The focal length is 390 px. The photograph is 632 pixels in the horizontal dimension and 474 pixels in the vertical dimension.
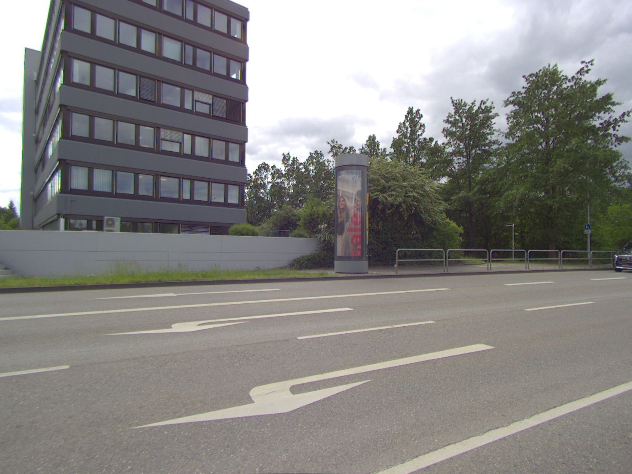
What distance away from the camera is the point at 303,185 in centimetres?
6465

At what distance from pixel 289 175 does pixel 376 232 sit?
5329 cm

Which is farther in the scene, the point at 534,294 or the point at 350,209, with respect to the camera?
the point at 350,209

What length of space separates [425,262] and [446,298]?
1219 cm

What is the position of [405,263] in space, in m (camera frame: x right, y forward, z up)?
(4.68, 20.54, -1.32)

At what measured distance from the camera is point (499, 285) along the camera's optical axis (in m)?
12.6

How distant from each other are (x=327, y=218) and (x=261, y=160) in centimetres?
6099

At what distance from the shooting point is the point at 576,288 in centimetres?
1218

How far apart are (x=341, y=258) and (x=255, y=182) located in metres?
64.0

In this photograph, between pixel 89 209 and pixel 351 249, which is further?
pixel 89 209

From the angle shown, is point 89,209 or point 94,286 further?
point 89,209

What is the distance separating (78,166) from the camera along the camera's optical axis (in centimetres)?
2494

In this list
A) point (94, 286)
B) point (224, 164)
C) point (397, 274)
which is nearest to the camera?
point (94, 286)

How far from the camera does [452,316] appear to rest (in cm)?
747

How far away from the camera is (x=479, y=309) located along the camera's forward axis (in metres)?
8.29

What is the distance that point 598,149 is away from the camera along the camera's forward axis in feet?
86.0

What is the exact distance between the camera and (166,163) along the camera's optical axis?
92.4 ft

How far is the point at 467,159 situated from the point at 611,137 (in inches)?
425

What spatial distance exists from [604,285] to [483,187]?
25.2 metres

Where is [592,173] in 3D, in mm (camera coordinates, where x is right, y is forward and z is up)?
(21591, 31447, 4774)

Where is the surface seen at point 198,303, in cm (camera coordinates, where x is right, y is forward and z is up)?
(-248, 804, -134)

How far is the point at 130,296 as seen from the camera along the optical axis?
28.1 feet

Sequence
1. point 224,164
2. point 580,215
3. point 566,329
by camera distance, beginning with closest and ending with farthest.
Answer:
point 566,329 < point 224,164 < point 580,215
